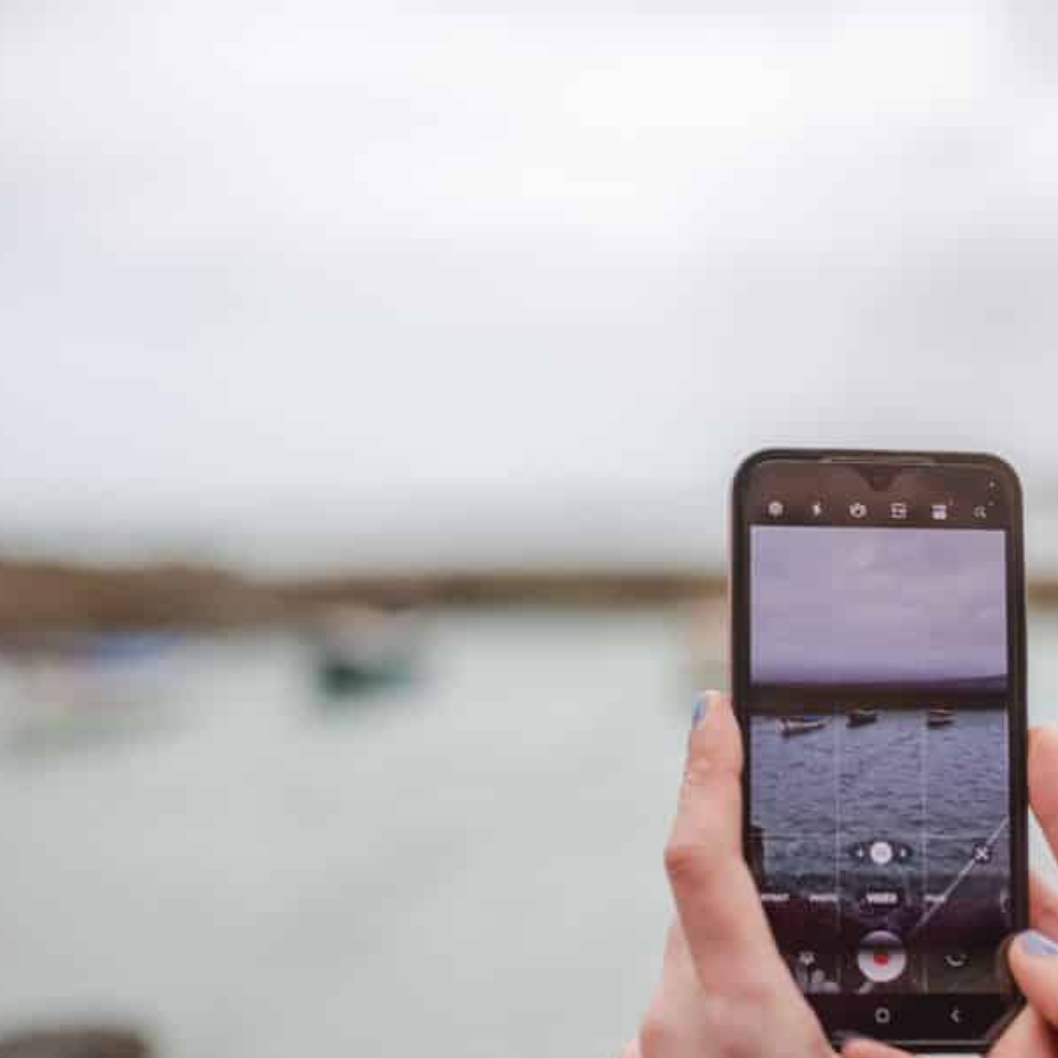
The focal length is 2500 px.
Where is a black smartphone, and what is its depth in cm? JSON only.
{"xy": [883, 730], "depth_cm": 66.5}
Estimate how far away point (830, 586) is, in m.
0.685
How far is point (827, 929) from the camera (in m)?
0.653
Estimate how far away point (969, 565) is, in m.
0.687
